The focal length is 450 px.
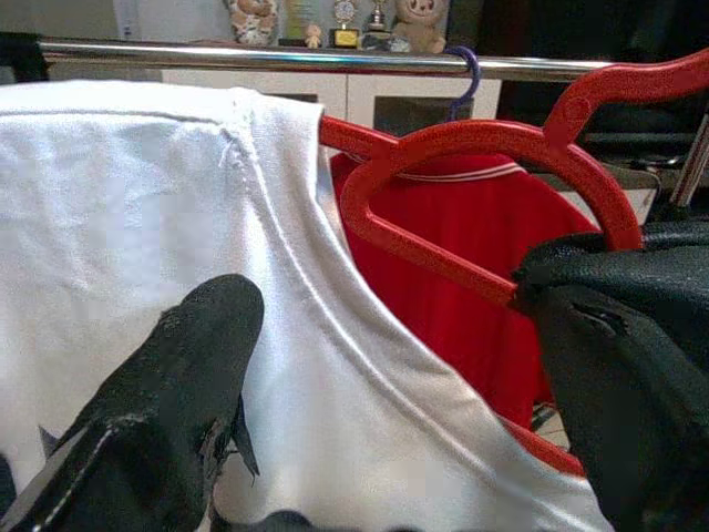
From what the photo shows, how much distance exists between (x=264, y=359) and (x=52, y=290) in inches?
2.37

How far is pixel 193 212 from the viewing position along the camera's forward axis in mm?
112

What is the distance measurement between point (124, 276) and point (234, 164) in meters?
0.041

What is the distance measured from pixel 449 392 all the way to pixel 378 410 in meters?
0.019

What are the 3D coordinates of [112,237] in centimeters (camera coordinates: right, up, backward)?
(-6.2, 0.7, -11.2)

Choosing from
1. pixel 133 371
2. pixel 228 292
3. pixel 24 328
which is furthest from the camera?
pixel 24 328

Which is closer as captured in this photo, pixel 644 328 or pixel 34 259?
pixel 644 328

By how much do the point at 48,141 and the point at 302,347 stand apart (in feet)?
0.254

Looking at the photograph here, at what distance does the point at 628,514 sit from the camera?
0.066 m

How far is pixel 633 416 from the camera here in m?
0.066

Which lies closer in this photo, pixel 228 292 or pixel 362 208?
pixel 228 292

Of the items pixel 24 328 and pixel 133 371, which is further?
pixel 24 328

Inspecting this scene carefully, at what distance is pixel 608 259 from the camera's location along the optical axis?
0.096 metres

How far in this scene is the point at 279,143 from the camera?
4.08 inches

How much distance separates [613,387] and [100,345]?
0.390 ft

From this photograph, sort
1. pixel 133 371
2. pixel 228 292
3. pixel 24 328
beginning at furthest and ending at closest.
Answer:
1. pixel 24 328
2. pixel 228 292
3. pixel 133 371

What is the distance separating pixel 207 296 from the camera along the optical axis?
8.4 cm

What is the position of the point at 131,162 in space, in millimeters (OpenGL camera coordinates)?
(-55, 25, -108)

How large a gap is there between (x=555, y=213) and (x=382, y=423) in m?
0.353

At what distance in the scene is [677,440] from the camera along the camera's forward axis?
5.8 cm

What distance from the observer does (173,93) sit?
109 mm

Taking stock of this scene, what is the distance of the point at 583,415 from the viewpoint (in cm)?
7.9

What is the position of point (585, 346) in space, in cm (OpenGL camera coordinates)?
(4.0, -1.4, -7.9)
